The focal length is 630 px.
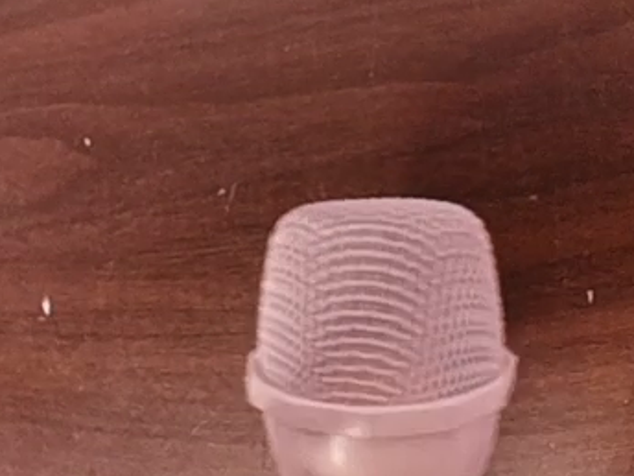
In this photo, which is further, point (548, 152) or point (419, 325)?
point (548, 152)

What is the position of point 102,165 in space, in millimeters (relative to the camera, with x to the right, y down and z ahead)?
(-65, -21, 181)

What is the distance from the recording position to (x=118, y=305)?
0.589ft

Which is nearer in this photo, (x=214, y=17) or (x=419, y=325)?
(x=419, y=325)

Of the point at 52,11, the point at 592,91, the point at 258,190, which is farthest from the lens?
the point at 52,11

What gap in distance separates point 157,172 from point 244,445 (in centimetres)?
8.0

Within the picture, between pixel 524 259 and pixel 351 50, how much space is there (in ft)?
0.228

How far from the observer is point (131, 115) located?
0.583ft

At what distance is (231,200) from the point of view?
168mm

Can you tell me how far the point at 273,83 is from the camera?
165 mm

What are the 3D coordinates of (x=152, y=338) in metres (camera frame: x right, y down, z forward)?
(-0.048, 0.029, 0.176)

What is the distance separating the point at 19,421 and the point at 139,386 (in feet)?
0.182

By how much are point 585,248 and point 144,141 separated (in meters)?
0.124

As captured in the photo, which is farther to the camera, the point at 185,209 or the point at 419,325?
the point at 185,209

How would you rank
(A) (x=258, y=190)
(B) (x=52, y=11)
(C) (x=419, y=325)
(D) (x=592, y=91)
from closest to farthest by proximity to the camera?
1. (C) (x=419, y=325)
2. (D) (x=592, y=91)
3. (A) (x=258, y=190)
4. (B) (x=52, y=11)

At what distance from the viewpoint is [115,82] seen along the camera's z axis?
0.589ft

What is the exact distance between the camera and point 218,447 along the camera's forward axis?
171mm

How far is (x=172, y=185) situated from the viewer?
174mm

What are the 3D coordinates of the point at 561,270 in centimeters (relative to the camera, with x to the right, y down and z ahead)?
(5.9, 0.8, 14.4)

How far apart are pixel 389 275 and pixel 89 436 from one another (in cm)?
13.4

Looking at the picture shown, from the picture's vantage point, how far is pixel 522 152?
0.146 m

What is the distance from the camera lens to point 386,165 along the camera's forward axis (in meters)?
0.156

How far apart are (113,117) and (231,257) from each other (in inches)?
2.25
